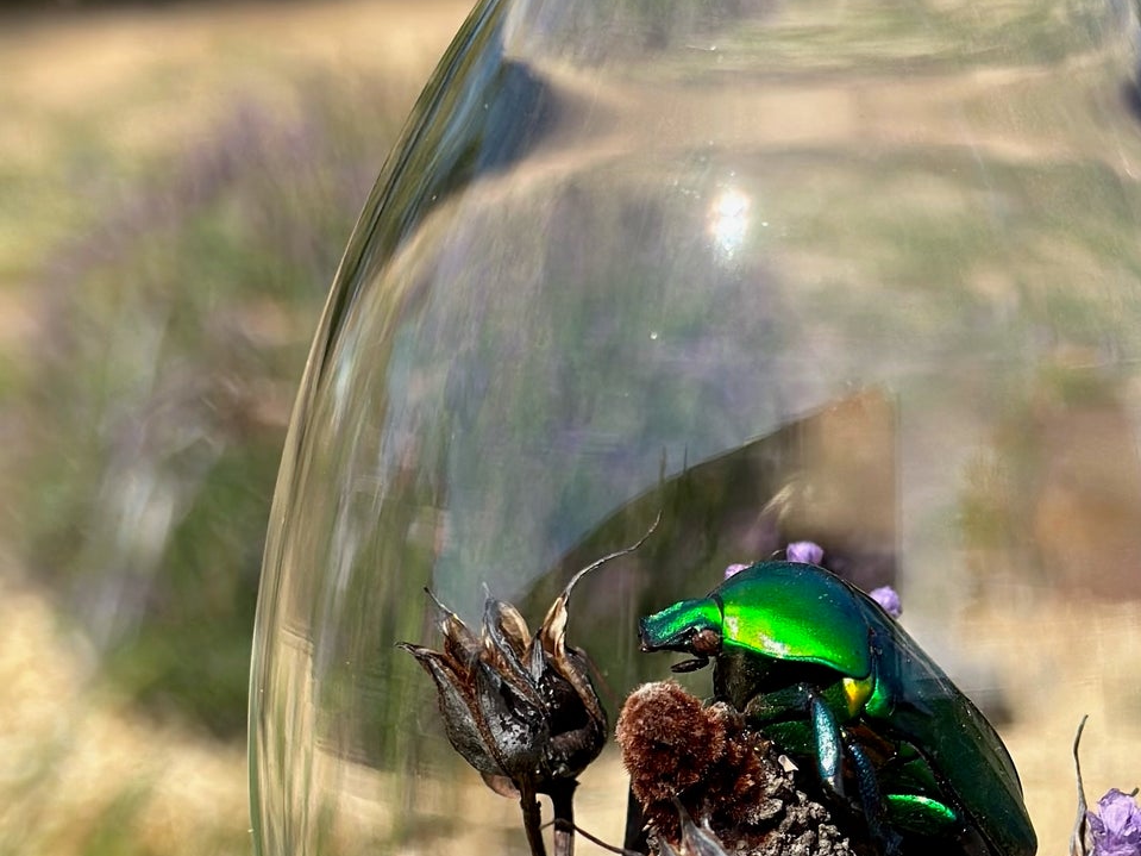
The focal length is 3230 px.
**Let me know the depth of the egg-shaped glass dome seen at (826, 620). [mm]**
213

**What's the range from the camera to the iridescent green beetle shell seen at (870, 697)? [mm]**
215

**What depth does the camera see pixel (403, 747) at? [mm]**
224

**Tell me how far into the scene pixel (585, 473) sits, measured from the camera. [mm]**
220

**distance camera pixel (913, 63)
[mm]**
217

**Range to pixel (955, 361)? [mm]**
220

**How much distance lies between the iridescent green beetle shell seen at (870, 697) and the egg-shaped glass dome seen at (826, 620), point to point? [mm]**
6

